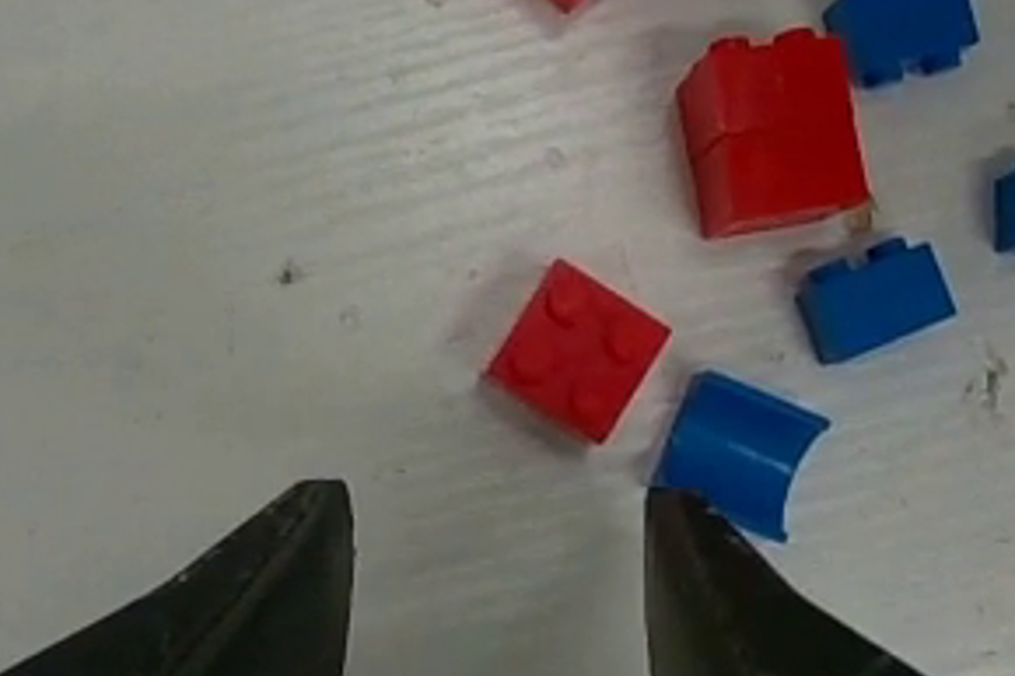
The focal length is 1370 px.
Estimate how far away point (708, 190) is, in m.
0.161
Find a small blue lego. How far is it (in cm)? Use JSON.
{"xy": [736, 450], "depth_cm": 16.2}
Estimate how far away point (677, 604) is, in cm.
11.6
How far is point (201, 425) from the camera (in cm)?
15.9
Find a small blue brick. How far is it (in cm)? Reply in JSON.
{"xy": [915, 22], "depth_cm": 16.6}
